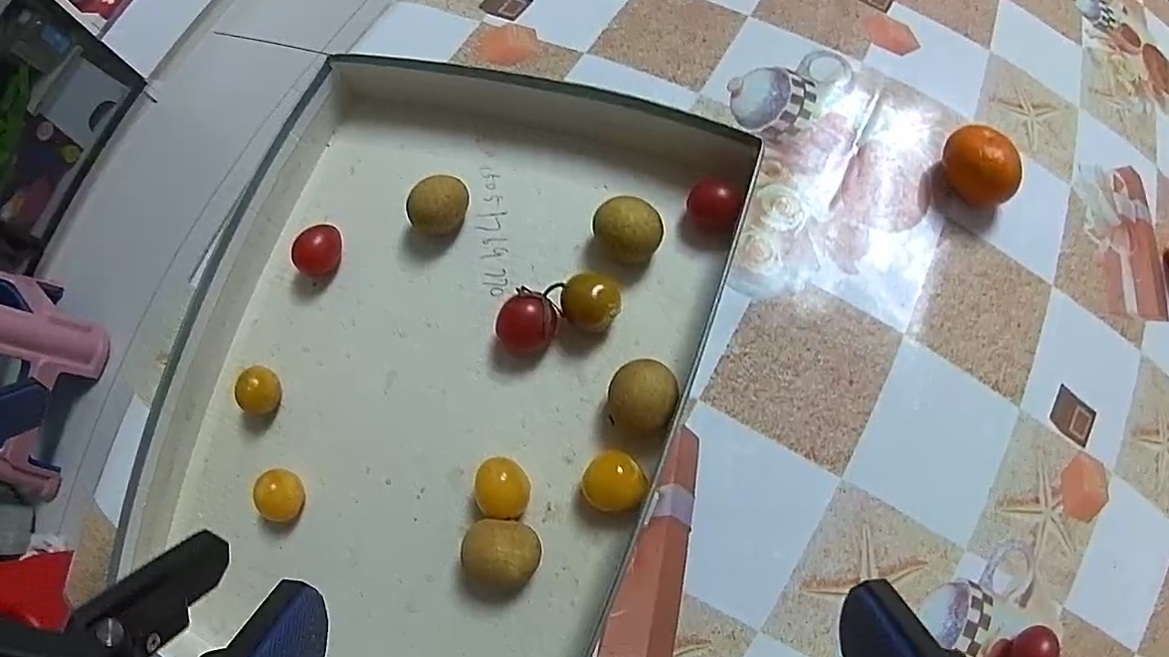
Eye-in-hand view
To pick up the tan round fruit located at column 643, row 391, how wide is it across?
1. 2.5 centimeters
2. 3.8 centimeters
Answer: 1.
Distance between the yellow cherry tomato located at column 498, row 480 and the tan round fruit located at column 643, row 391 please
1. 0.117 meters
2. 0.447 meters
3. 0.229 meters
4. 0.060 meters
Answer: 4.
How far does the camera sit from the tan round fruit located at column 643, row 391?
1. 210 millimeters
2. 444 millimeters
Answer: 1.
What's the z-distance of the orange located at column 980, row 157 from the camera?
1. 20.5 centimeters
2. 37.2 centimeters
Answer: 1.
